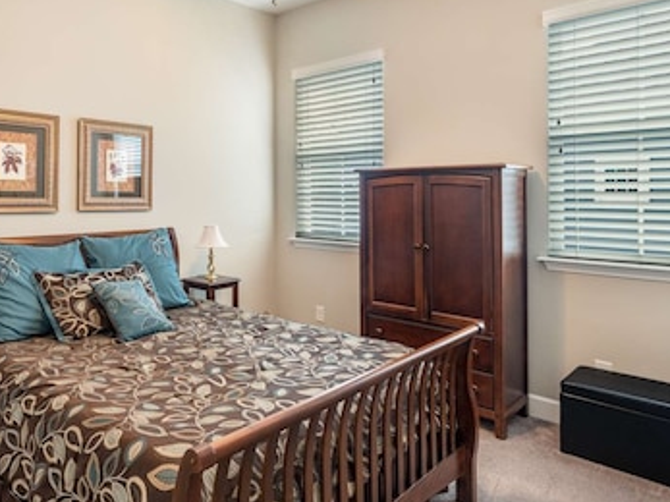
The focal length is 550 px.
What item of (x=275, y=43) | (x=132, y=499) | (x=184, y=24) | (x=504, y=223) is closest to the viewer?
(x=132, y=499)

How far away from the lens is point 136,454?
1.62 meters

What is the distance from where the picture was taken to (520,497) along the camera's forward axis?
9.45 feet

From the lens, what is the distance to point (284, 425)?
1623 millimetres

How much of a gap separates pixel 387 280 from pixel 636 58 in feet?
6.47

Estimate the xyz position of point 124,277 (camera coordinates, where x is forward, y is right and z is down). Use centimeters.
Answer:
(309, -125, 15)

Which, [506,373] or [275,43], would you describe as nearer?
[506,373]

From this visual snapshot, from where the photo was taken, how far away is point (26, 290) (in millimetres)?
2756

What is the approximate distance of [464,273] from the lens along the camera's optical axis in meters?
3.58

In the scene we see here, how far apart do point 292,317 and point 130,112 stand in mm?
2317

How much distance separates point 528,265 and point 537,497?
142 centimetres

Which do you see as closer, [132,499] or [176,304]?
[132,499]

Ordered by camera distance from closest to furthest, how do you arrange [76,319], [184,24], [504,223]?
[76,319] < [504,223] < [184,24]

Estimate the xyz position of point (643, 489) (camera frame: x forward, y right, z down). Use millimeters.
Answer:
(3047, 1451, 1131)

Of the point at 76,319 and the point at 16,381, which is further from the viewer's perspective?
the point at 76,319

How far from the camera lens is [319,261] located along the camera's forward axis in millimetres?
4840

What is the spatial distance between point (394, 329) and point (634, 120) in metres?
1.90

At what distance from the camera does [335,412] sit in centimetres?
190

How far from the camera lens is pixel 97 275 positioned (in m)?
3.00

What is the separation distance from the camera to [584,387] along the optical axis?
324 centimetres

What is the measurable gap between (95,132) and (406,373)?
8.67 ft

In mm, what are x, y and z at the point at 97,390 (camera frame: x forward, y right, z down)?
(2034, -918, 535)

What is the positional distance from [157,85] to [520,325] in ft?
9.97
